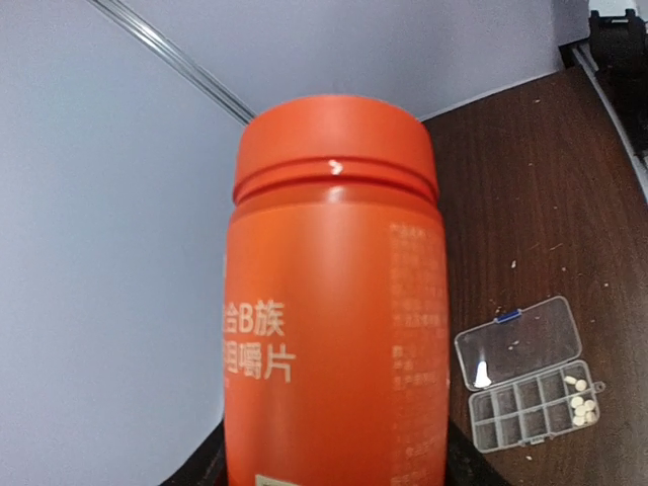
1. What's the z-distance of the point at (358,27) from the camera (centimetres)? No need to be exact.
Its depth is about 56 centimetres.
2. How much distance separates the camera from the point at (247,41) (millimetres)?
That's 630 millimetres.
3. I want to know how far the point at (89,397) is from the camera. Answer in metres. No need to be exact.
Close to 0.45 metres.
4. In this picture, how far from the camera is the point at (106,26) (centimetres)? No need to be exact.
It's roughly 56 centimetres from the lens.
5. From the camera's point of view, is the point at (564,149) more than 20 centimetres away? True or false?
True.
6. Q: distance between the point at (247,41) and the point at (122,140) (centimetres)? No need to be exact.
Straight line: 34 centimetres.
